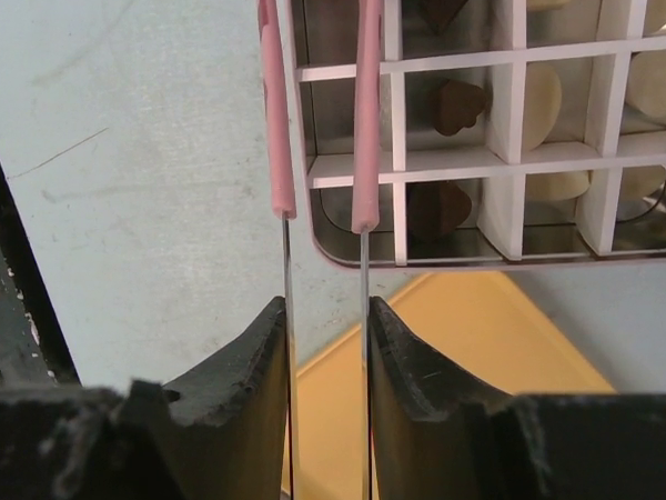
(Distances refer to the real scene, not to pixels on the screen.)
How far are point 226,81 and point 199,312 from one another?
14.5cm

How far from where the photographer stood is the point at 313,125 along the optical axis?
24.6cm

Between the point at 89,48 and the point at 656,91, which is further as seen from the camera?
the point at 89,48

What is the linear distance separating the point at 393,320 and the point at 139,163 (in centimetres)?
21.0

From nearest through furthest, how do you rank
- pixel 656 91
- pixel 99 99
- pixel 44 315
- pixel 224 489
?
1. pixel 224 489
2. pixel 656 91
3. pixel 99 99
4. pixel 44 315

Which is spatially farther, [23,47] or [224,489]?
[23,47]

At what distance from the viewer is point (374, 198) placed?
0.131 metres

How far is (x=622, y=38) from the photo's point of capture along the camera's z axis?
186mm

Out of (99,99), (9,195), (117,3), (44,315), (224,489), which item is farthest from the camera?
(44,315)

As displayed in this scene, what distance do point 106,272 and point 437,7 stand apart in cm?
24.5

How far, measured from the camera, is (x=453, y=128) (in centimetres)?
22.7

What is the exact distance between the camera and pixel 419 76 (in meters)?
0.232

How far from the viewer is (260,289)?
29.8 cm

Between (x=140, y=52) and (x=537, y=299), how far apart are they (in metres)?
0.262

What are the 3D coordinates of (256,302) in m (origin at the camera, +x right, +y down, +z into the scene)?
(-0.048, 0.033, 0.302)

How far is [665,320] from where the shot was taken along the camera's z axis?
0.282 meters

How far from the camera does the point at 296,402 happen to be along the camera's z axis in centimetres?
32.9

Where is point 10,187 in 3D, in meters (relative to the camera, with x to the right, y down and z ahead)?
(-0.195, -0.038, 0.285)

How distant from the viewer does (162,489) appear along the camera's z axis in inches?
1.79

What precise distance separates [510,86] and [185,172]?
0.176 meters

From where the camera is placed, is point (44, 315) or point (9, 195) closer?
point (9, 195)

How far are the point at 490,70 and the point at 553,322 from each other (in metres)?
0.157

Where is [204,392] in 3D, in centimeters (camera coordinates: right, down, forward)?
(-2.1, 2.3, 7.7)
